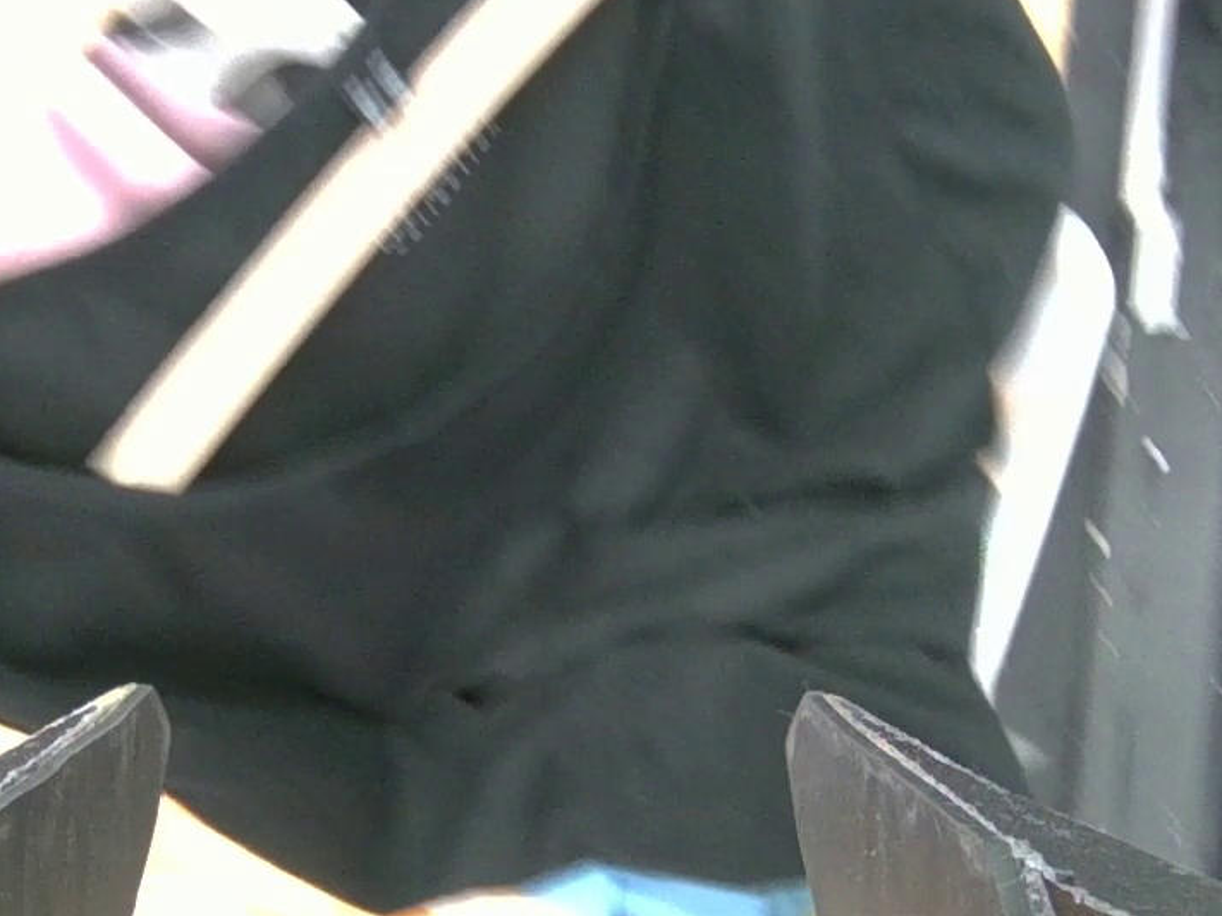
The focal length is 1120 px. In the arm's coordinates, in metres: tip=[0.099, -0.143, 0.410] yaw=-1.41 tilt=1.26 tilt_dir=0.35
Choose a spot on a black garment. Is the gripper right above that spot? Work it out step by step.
Black garment: pixel (583, 509)
Where the gripper would land: (934, 899)
Gap right in the image ~ -0.091 m
Gap up in the image ~ 0.139 m
Image right, in the arm's axes = (cos(yaw), sin(yaw)) = (cos(-1.41), sin(-1.41)) = (0.160, -0.987)
Image up, in the arm's axes = (-sin(yaw), cos(yaw)) = (0.987, 0.160)
Move = gap right * image right + gap up * image up = -0.091 * (0.160, -0.987) + 0.139 * (0.987, 0.160) = (0.123, 0.112) m
Target = tip + move = (0.099, -0.143) + (0.123, 0.112) = (0.222, -0.031) m
Length of the move = sqrt(0.123**2 + 0.112**2) = 0.166 m
Lined up (within 0.02 m)? 0.166 >= 0.02, so no
